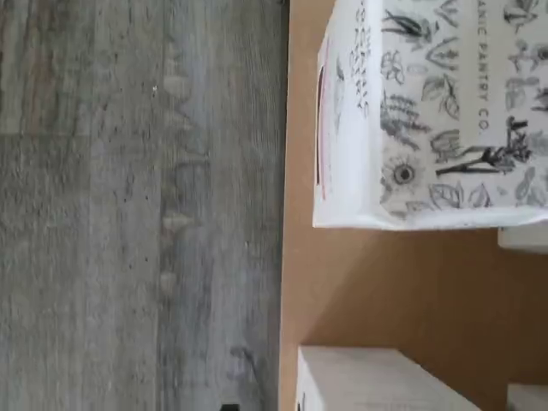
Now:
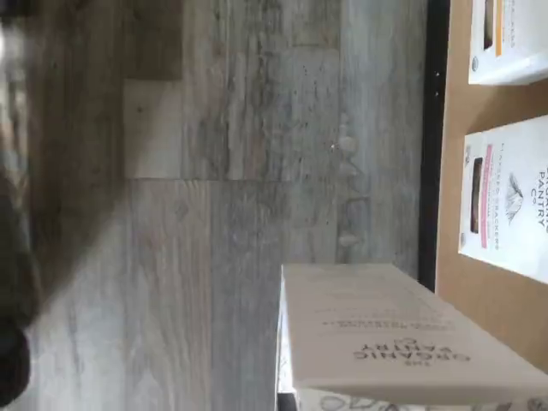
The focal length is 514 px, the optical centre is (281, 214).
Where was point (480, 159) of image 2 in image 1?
[321, 63]
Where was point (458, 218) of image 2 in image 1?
[312, 173]
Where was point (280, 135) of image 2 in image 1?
[77, 71]
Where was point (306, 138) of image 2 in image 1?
[115, 75]
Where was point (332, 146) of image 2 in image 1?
[154, 89]
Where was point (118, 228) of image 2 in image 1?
out of view
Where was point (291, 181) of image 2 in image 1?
[91, 136]
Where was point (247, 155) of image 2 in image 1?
[27, 98]
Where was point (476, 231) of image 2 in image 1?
[319, 178]
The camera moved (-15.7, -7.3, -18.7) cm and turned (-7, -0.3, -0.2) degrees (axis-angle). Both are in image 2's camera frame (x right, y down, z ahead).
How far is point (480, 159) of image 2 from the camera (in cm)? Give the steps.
Match in image 1: (321, 63)
Lens distortion: small
With the camera's turn undone = (321, 63) rotated by (7, 0.3, 0.2) degrees = (326, -8)
Parallax in y = -8 - 159 = -167 px
Pixels from centre = -8 - 214 = -222 px
Depth = (focal length * move down - pixels from centre * move ahead) / parallax = (514 * (-7.3) - (-222) * (-18.7)) / (-167) = (-3752.2 - 4151.4) / (-167) = -7903.6 / (-167) = 47.3 cm
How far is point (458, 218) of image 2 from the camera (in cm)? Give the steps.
Match in image 1: (312, 173)
Lens distortion: small
With the camera's turn undone = (312, 173) rotated by (7, 0.3, 0.2) degrees = (316, 109)
Parallax in x = 316 - 458 = -142 px
Pixels from centre = 316 - 281 = 35 px
Depth = (focal length * move right - pixels from centre * move ahead) / parallax = (514 * (-15.7) - 35 * (-18.7)) / (-142) = (-8069.8 - (-654.5)) / (-142) = -7415.3 / (-142) = 52.2 cm
